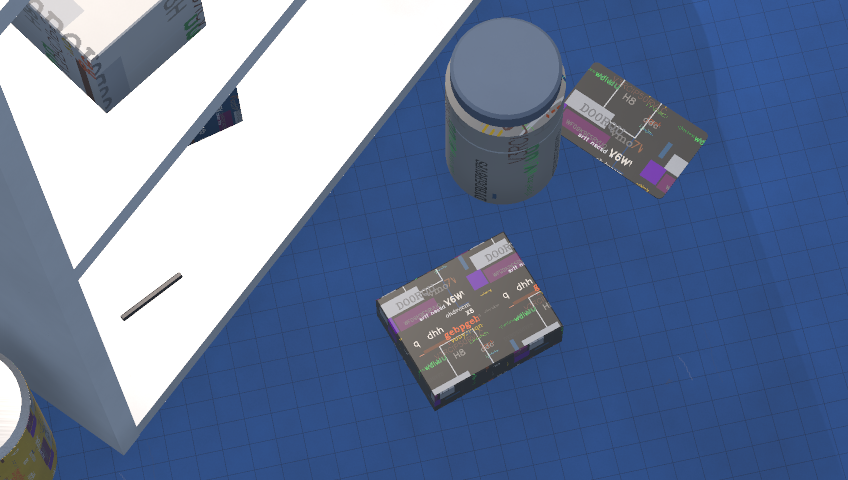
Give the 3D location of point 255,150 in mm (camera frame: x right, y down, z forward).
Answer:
(-103, -55, 1522)

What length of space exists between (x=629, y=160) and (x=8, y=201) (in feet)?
1.731

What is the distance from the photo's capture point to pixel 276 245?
4.919 ft

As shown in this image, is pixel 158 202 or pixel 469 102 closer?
pixel 469 102

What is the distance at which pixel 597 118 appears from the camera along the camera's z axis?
1543mm

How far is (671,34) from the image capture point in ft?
5.134

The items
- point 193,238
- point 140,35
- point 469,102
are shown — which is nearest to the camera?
point 140,35

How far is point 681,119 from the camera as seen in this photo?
5.061 ft

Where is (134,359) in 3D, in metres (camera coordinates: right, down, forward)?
(-0.171, 0.071, 1.474)

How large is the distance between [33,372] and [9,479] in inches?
2.73

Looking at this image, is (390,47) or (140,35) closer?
(140,35)

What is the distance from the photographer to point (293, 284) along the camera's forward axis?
150.6cm

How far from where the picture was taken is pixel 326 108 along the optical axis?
1.532 metres

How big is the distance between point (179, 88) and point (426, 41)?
32.5 cm

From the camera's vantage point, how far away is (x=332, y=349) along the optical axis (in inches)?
58.70

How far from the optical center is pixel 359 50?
1.546m

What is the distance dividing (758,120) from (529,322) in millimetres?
205
